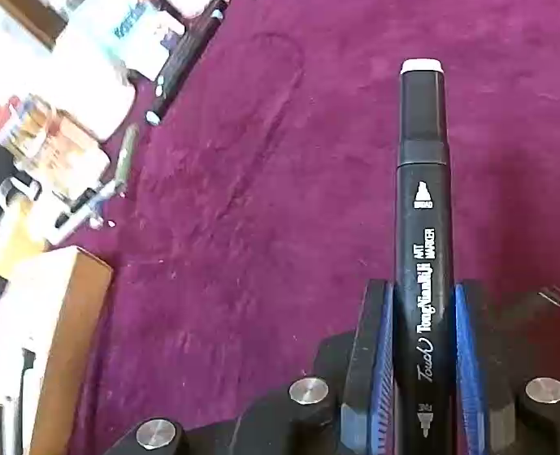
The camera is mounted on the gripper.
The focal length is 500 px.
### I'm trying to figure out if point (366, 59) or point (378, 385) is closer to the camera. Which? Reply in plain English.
Point (378, 385), by the look of it.

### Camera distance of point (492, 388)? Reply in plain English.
Estimated at 0.076 m.

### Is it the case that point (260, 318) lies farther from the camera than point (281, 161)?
No.

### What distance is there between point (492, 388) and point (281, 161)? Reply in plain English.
That's roughly 0.260 m.

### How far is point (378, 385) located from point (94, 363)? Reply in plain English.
approx 0.342 m

